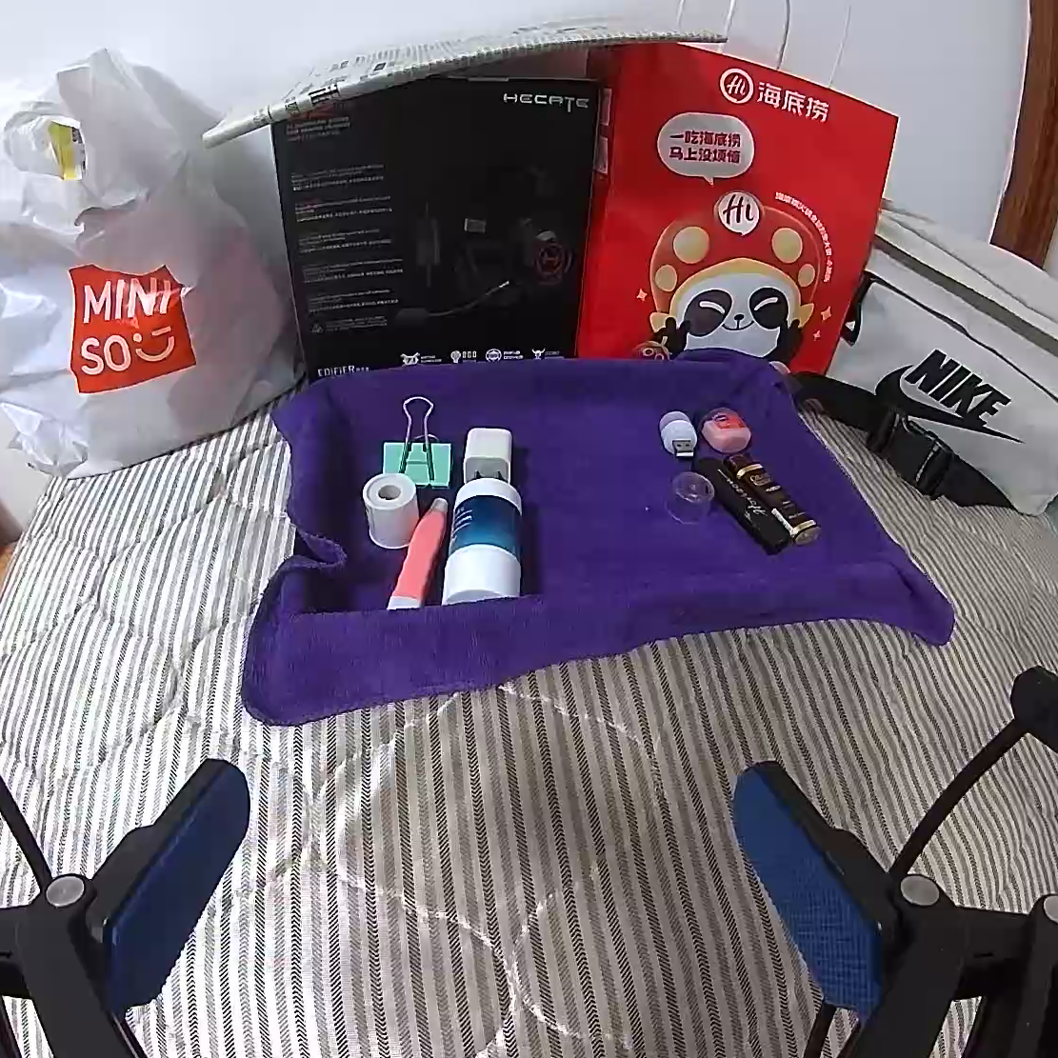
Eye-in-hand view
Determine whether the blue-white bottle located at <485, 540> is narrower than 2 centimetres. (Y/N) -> N
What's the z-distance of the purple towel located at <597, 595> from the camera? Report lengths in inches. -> Close to 10.1 inches.
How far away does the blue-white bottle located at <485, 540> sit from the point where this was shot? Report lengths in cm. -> Close to 27.4 centimetres.
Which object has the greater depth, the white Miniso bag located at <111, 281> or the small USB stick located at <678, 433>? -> That's the small USB stick.
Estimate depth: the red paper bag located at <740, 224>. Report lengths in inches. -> Looks like 12.8 inches.
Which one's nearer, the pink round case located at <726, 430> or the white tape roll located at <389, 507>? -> Looks like the white tape roll.
